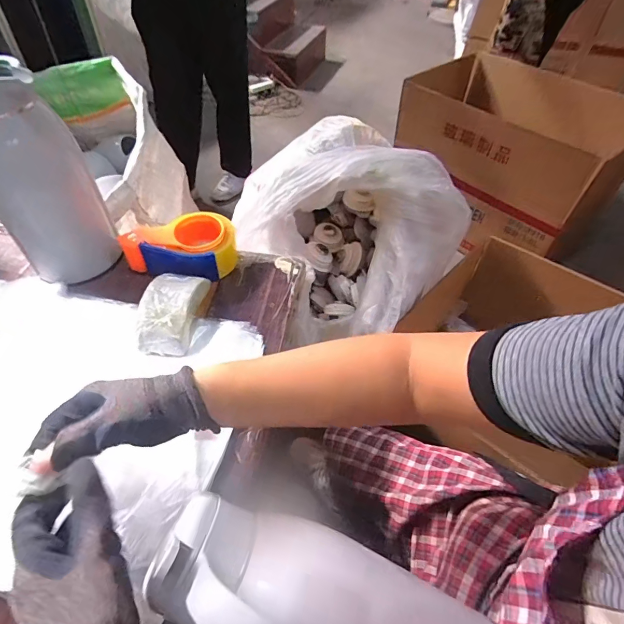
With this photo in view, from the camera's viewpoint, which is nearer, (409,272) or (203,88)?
(409,272)

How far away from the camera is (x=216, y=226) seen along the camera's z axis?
2.019ft

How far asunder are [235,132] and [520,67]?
1.25m

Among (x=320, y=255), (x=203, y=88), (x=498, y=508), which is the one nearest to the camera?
(x=498, y=508)

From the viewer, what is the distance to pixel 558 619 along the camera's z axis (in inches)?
10.00

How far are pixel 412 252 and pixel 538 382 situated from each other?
523 mm

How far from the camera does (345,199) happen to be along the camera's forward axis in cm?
90.8

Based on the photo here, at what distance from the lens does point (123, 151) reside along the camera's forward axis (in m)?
1.09

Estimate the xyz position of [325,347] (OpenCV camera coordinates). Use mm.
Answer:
(12, 33, 376)

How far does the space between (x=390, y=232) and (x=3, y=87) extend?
24.20 inches

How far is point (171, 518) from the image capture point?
0.37 metres

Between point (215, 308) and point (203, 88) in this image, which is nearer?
point (215, 308)

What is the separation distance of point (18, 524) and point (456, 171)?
1.50 meters

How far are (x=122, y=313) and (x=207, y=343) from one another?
0.463ft

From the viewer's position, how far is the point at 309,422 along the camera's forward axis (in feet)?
1.22

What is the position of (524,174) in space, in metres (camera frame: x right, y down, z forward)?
(0.701, -0.456, 1.361)

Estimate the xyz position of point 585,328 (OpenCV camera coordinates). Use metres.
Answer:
(0.173, 0.010, 0.263)

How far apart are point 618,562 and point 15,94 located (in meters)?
0.66

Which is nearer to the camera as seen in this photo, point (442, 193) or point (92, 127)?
point (442, 193)

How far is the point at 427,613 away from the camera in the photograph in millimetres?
334

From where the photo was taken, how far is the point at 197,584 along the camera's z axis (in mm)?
261

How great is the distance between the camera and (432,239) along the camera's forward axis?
789 millimetres

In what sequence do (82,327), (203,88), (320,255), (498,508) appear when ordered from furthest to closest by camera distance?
(203,88)
(320,255)
(82,327)
(498,508)
